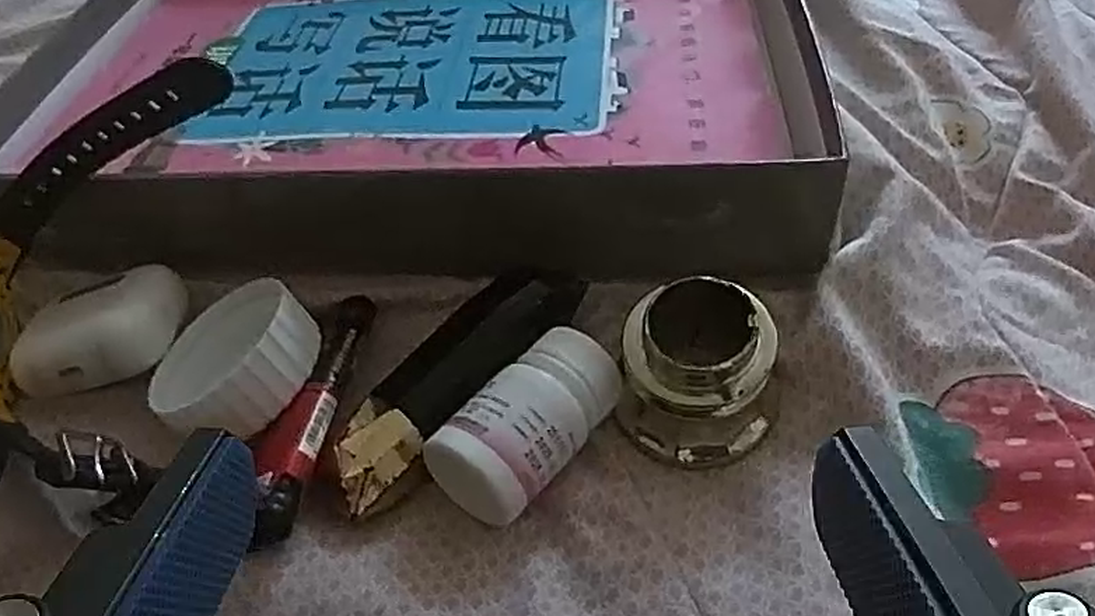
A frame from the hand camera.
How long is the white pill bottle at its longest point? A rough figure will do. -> 0.05 m
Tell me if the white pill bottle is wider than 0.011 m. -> Yes
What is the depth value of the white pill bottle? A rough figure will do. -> 0.19 m
